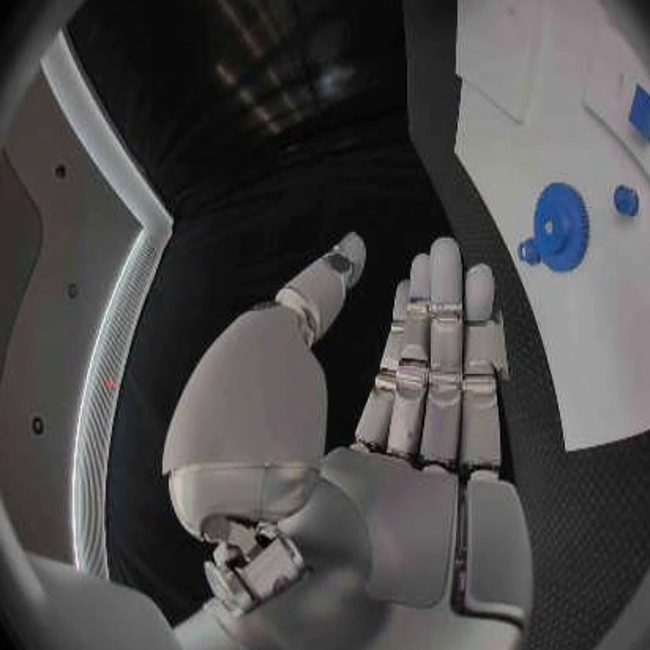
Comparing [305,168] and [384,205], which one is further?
[305,168]

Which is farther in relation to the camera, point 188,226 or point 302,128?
point 188,226

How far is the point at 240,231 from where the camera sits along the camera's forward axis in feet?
3.770

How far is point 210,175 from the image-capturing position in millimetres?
1261

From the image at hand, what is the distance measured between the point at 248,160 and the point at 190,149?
39.1 centimetres

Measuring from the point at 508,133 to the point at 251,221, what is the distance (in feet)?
3.955

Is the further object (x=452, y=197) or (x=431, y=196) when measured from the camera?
(x=431, y=196)

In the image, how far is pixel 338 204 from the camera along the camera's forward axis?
0.992 m

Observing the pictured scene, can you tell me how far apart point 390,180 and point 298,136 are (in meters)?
0.601

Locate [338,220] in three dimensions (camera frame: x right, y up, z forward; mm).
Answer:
(58, 388, 959)

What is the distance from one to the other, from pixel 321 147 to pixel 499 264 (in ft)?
3.935

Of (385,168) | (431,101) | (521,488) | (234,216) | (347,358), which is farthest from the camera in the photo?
(234,216)

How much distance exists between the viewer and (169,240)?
1435 millimetres

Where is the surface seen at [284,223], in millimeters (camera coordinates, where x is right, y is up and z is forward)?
(-209, 413, 1054)

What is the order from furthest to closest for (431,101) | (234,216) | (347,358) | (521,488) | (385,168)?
1. (234,216)
2. (385,168)
3. (347,358)
4. (431,101)
5. (521,488)

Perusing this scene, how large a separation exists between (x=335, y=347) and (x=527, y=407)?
2.048 ft

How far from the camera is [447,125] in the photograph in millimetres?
299

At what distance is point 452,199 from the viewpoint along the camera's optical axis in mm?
353

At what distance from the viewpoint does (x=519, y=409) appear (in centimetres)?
20.1

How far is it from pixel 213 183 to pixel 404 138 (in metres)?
1.276

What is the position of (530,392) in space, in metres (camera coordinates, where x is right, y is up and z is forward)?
(0.243, -0.064, 0.179)

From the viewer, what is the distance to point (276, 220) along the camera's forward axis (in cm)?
108.1

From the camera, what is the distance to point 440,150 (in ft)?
1.164
